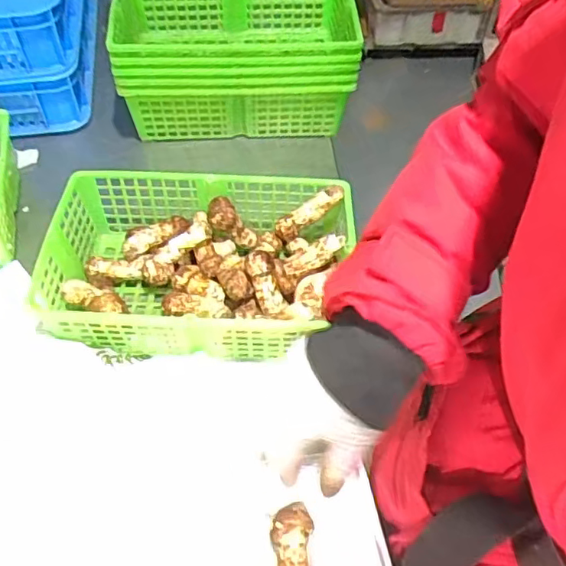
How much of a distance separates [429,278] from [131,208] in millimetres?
493

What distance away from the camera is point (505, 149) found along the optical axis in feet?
1.20

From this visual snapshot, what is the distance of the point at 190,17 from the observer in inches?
36.45

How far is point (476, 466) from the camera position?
349mm

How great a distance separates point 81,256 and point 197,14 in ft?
1.51

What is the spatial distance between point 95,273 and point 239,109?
319 mm

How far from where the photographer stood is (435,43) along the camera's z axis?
1982mm

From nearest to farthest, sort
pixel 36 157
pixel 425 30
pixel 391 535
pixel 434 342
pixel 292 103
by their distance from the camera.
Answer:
pixel 434 342, pixel 391 535, pixel 292 103, pixel 36 157, pixel 425 30

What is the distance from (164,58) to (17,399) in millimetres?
490

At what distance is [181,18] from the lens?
929 millimetres

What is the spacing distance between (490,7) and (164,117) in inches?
57.32

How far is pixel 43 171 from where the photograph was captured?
91.3cm

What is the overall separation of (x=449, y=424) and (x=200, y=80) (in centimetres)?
60.4

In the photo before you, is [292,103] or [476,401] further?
[292,103]

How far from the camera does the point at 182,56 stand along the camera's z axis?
2.494 feet

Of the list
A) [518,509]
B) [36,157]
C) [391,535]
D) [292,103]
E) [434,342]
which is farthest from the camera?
[36,157]

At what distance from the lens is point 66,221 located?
0.70 metres

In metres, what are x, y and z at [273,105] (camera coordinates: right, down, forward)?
(-0.014, -0.254, 0.825)

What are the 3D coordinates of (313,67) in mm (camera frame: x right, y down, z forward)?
(40, -288, 773)

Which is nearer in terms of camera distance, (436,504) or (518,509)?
(518,509)

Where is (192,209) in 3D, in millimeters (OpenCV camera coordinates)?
(-116, -94, 741)

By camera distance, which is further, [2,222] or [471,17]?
[471,17]

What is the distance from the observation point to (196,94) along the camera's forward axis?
2.662 feet
